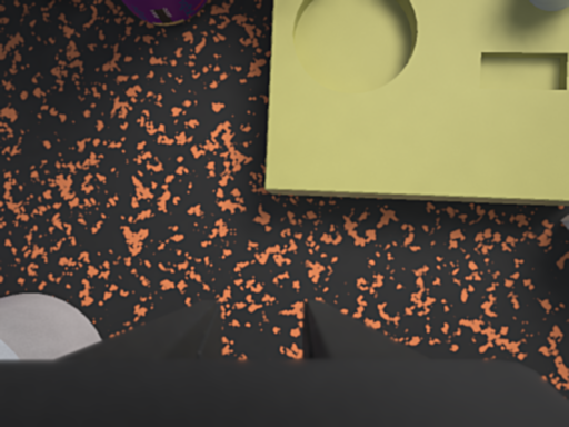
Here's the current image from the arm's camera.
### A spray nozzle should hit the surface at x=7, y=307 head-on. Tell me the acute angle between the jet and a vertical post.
roughly 90°

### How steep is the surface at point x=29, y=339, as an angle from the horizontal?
roughly 90°

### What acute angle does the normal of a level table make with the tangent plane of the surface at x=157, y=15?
roughly 0°

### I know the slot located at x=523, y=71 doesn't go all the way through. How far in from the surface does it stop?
roughly 0.2 in

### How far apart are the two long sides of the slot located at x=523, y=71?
roughly 0.6 in

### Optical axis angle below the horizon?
roughly 86°

